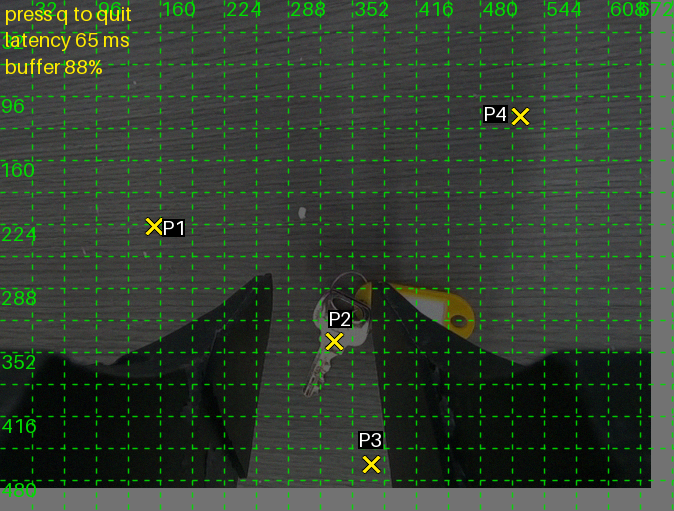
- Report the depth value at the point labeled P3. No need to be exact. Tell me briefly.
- Looks like 181 millimeters.
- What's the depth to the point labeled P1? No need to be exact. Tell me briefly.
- Maybe 186 millimeters.
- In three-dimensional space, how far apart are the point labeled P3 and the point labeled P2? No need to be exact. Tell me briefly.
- About 61 millimeters.
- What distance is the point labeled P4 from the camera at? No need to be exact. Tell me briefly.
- About 148 millimeters from the camera.
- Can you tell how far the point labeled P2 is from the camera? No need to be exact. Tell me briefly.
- 174 millimeters or so.
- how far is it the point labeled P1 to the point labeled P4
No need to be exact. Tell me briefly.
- 163 millimeters
